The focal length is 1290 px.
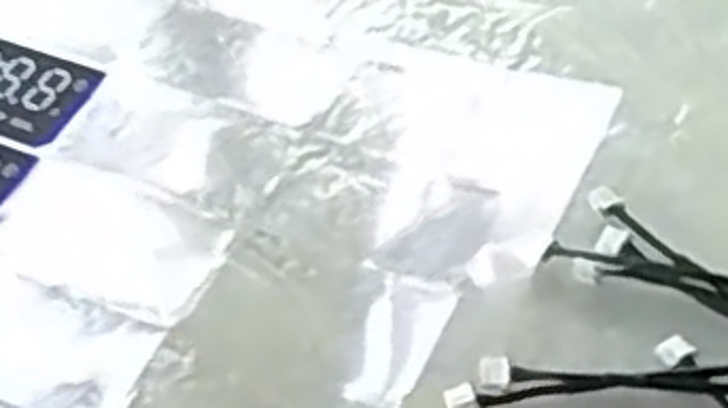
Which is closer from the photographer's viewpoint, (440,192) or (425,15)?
(440,192)

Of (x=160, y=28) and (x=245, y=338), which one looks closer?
(x=245, y=338)

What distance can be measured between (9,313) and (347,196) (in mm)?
136

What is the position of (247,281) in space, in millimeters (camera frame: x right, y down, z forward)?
(-45, 30, 494)

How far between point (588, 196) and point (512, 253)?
4.1 cm

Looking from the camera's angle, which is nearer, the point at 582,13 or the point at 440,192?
the point at 440,192

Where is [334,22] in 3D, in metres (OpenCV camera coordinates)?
(-0.013, -0.081, 0.571)

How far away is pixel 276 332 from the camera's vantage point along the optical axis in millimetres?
474

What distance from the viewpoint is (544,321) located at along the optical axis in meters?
0.47

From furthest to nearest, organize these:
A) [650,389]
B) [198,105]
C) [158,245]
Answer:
[198,105] → [158,245] → [650,389]

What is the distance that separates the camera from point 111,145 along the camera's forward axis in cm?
53.8

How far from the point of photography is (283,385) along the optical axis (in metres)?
0.46

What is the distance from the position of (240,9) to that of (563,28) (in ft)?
0.48

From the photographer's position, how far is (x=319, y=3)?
57.7 centimetres

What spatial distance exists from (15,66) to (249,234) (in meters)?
0.14

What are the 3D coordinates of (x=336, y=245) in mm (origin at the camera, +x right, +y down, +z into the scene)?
(-11, 16, 496)

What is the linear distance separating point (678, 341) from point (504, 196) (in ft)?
0.28

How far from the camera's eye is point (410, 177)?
1.669 ft

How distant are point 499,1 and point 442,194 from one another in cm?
12.2

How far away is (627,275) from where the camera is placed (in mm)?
476

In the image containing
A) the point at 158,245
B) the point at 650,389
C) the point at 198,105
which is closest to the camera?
the point at 650,389

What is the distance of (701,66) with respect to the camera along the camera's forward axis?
542 millimetres

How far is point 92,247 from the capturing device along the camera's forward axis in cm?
49.8
